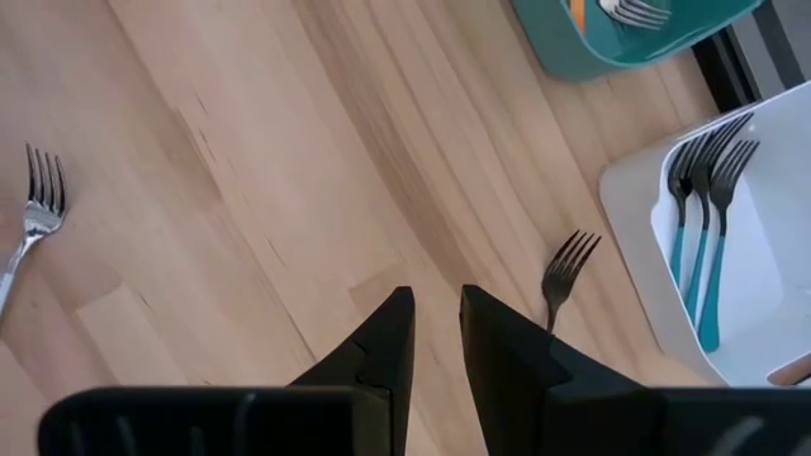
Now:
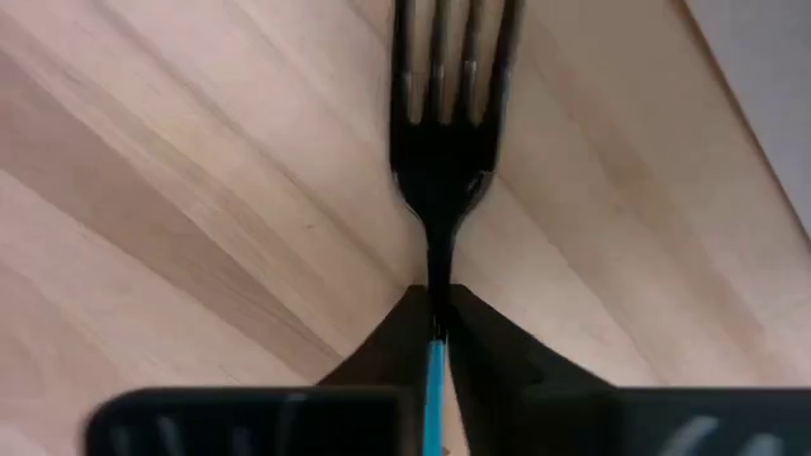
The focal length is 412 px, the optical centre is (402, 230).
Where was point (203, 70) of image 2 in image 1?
[509, 248]
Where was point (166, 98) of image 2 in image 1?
[497, 252]
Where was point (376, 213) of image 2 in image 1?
[541, 297]
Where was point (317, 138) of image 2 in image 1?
[532, 273]
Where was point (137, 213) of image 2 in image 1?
[474, 281]
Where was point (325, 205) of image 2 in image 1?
[528, 292]
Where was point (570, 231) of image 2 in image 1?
[593, 316]
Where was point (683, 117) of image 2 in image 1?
[626, 290]
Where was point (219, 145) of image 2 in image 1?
[505, 268]
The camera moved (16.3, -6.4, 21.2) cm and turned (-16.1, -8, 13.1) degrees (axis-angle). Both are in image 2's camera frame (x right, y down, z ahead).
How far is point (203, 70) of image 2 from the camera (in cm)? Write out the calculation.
Match in image 1: (509, 248)
Lens distortion: small
With the camera's turn undone = (509, 248) rotated by (16.1, 8, -13.1) degrees = (566, 95)
Parallax in x = 566 - 203 = 363 px
Pixels from centre = 566 - 402 = 164 px
Depth = (focal length · move right - pixels from centre · move ahead) / parallax = (412 · 16.3 - 164 · 21.2) / 363 = (6715.6 - 3476.8) / 363 = 3238.8 / 363 = 8.9 cm
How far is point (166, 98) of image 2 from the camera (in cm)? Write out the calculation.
Match in image 1: (497, 252)
Lens distortion: small
With the camera's turn undone = (497, 252) rotated by (16.1, 8, -13.1) degrees = (553, 102)
Parallax in x = 553 - 166 = 387 px
Pixels from centre = 553 - 402 = 151 px
Depth = (focal length · move right - pixels from centre · move ahead) / parallax = (412 · 16.3 - 151 · 21.2) / 387 = (6715.6 - 3201.2) / 387 = 3514.4 / 387 = 9.1 cm
